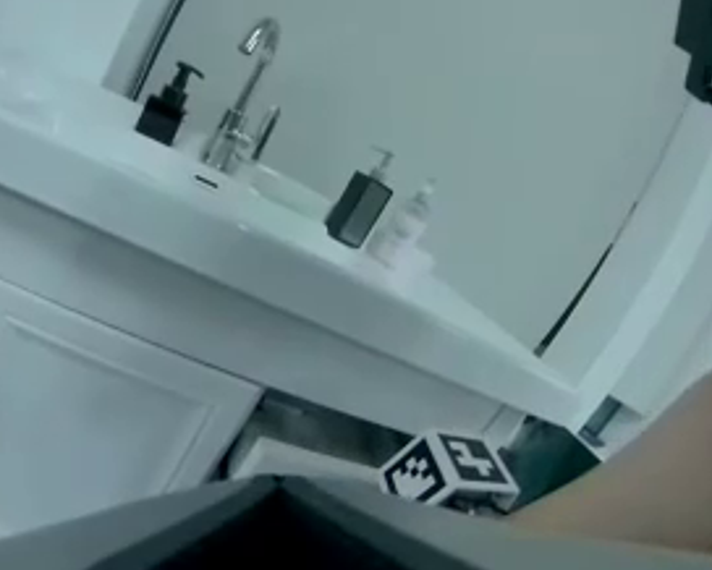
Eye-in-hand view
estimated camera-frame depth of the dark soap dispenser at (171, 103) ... 56.9 cm.
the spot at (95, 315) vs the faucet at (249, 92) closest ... The spot at (95, 315).
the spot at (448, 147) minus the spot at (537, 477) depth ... 23.0 cm.
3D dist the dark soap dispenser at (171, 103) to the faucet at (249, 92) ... 13.6 cm.
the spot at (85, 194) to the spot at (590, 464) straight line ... 93.0 cm.
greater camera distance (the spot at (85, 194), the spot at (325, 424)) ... The spot at (325, 424).
